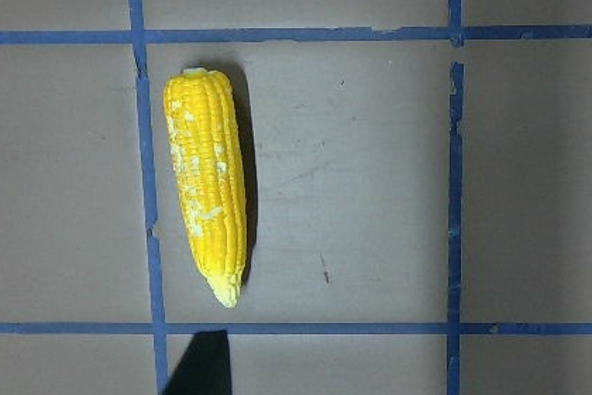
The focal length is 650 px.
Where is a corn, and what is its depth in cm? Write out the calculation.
Pixel: (202, 123)
Endpoints: (193, 70), (229, 307)
Size in the image = sqrt((229 - 193)^2 + (307 - 70)^2) = 240 px
True size: about 18.4 cm
Depth = focal length * true size / size in the image = 650 * 18.4 / 240 = 49.8 cm
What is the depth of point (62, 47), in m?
0.494
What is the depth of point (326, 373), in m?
0.538
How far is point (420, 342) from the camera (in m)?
0.532
